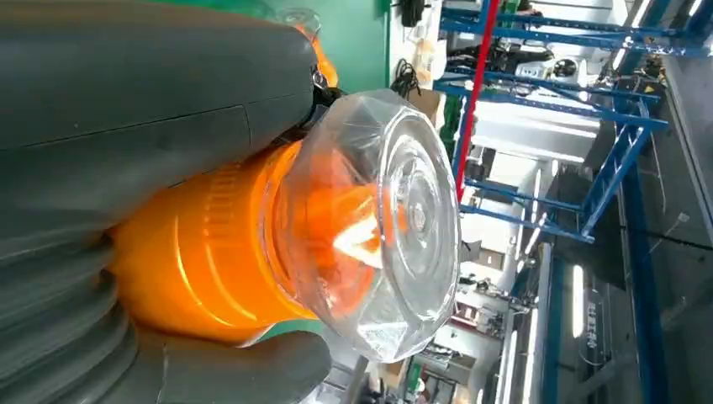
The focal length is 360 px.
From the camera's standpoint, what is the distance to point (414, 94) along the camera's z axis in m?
0.966

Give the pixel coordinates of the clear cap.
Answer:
[378, 222]
